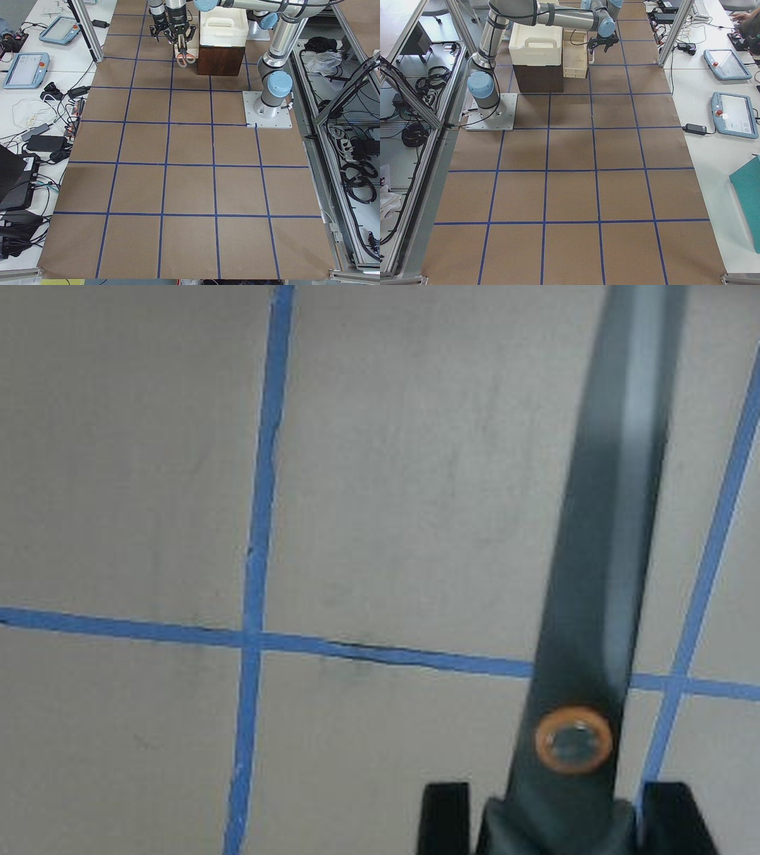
Find how much deeper point x=372, y=832 is than the dark blades at pixel x=611, y=542 in this image. (in meters)
0.428 m.
Depth reading at point x=208, y=465? (in meters)
0.488 m.
What's the depth of point x=395, y=482 in this frame? (in meters)
0.492 m.
